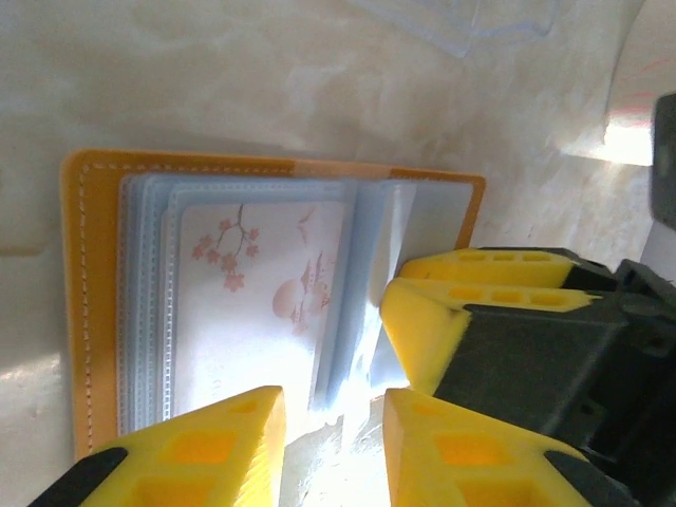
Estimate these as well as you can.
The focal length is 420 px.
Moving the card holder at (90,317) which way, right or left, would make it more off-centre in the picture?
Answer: Left
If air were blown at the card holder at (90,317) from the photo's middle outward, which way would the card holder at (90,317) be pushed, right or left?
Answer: Left
